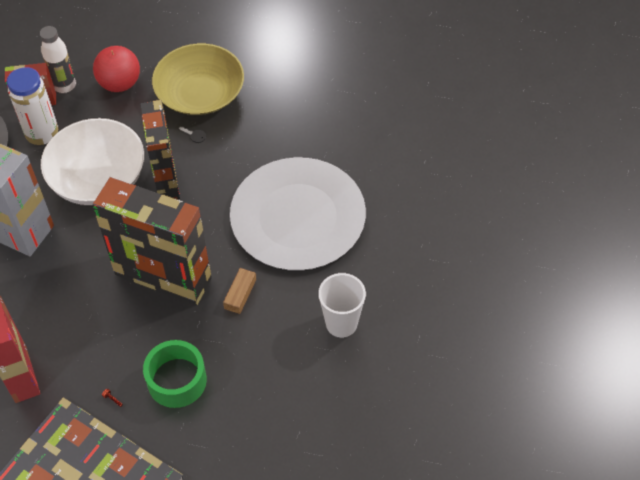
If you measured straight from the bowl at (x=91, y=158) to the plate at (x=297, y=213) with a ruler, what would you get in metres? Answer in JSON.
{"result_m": 0.39}
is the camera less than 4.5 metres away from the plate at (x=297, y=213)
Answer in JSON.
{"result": true}
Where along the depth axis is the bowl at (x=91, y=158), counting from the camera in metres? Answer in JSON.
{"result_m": 1.97}
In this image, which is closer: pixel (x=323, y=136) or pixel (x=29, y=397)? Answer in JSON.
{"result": "pixel (x=29, y=397)"}
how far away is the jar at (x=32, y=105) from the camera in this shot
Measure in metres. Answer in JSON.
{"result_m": 1.90}
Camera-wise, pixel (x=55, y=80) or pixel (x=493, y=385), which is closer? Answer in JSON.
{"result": "pixel (x=493, y=385)"}
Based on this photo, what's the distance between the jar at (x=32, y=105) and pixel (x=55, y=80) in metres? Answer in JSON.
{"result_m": 0.15}
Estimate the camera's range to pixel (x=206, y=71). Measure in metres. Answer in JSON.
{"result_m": 2.08}
